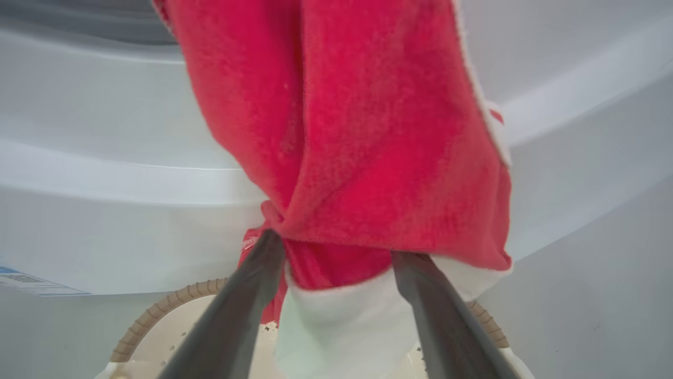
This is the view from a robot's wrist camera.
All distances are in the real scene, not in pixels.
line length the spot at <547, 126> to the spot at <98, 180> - 9.4 inches.
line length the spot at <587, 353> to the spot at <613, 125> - 15.9 inches.
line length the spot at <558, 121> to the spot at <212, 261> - 10.0 inches.
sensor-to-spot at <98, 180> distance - 5.5 inches.
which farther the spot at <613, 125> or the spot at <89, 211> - The spot at <89, 211>.
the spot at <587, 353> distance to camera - 13.1 inches.
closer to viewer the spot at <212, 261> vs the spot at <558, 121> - The spot at <558, 121>.
